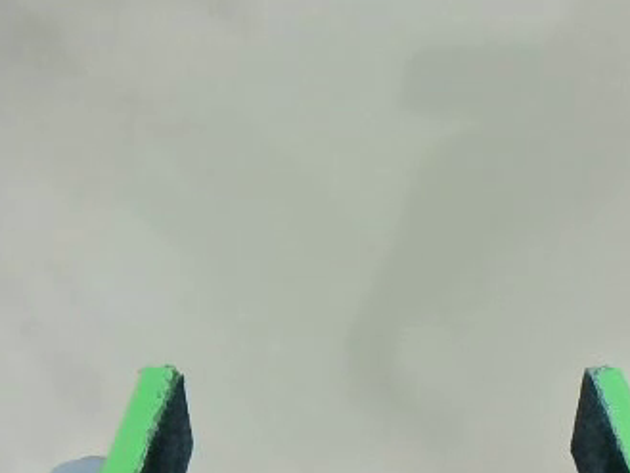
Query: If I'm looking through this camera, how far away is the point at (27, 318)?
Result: 0.358 m
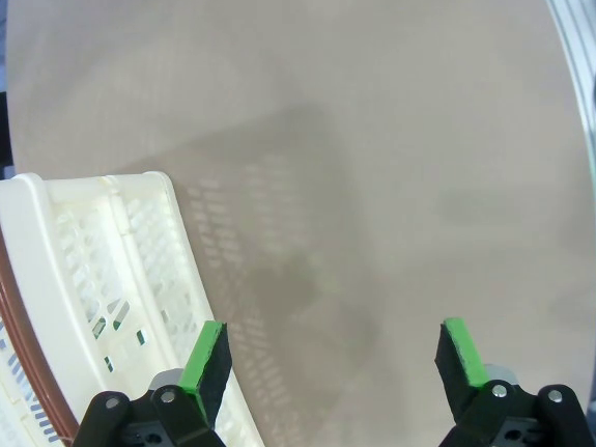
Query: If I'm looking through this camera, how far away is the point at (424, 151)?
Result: 0.295 m
